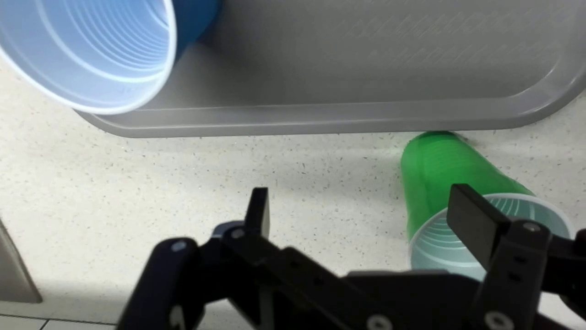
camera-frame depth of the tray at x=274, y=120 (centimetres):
27.8
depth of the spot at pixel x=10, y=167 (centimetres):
34.6
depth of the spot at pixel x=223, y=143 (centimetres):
31.0
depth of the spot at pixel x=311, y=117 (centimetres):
27.5
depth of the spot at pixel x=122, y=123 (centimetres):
29.1
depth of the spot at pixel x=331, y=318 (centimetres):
7.3
